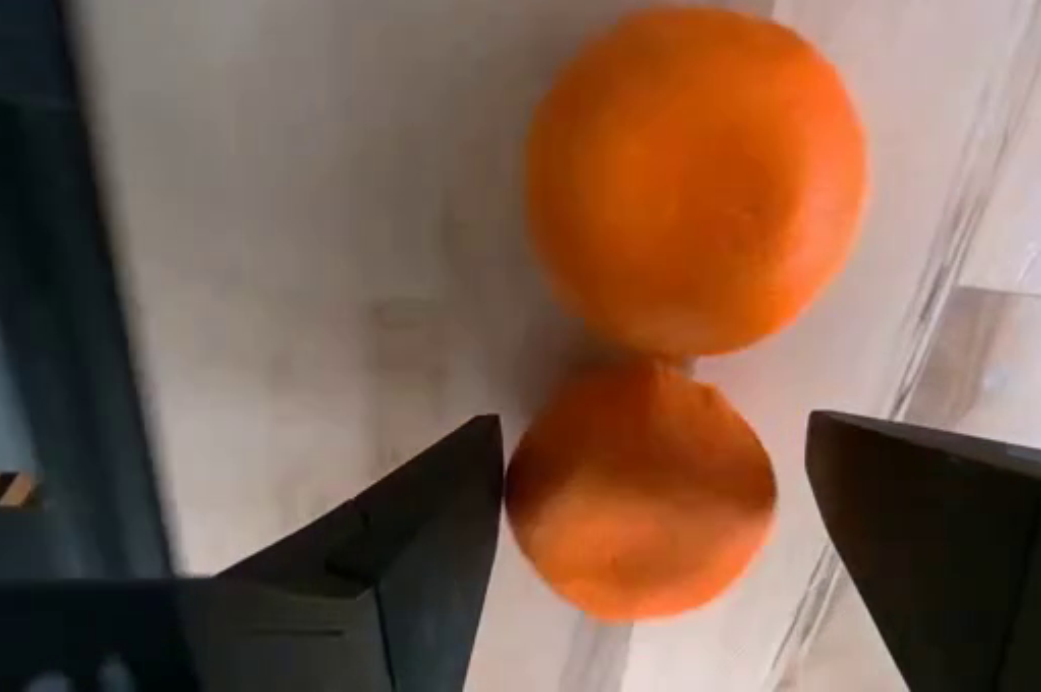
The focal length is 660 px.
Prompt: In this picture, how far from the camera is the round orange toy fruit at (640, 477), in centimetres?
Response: 9.4

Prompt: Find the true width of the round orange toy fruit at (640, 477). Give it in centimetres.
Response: 3.8

